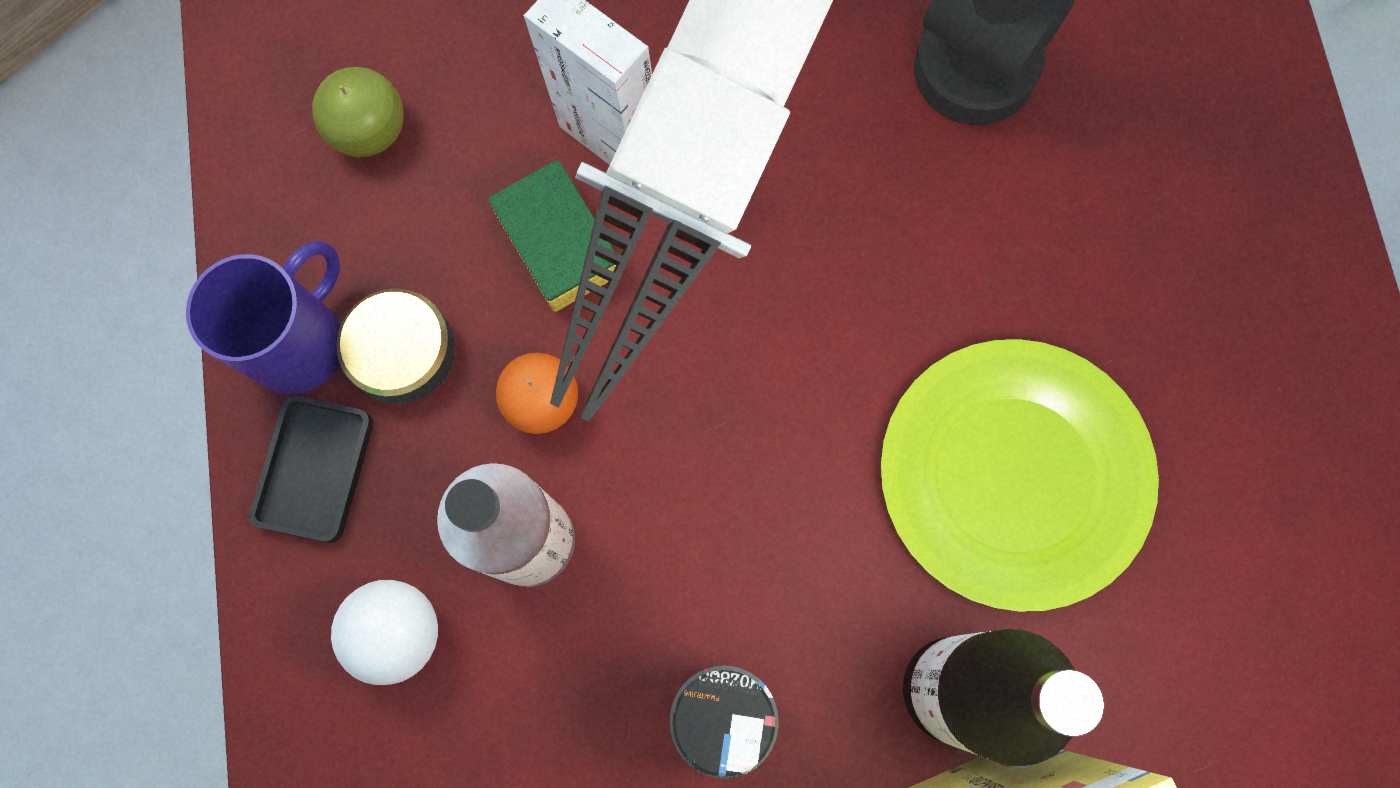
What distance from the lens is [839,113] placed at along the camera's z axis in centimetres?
95.6

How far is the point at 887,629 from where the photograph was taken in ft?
2.83

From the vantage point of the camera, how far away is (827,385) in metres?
0.90

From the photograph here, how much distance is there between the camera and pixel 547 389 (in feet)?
2.80

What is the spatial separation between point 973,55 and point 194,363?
58.35 inches

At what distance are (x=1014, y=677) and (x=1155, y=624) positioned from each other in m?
0.29

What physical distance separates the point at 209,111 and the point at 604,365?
595 mm

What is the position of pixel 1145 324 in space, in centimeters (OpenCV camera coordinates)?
(34.6, -5.4, 90.8)

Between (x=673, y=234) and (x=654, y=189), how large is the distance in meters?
0.03

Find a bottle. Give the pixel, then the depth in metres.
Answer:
(1000,695), 0.626 metres

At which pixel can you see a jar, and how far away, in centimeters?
(724, 722), 71.5 centimeters

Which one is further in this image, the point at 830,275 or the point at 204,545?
the point at 204,545

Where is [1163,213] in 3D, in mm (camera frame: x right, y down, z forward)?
(367, -143, 928)

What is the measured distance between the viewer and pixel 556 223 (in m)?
0.90

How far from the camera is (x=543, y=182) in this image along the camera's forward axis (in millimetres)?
912

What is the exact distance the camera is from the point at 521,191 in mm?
911

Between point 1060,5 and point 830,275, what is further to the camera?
point 830,275

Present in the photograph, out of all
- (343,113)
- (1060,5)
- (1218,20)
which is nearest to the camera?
(1060,5)

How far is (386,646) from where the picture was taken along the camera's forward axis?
0.80 meters
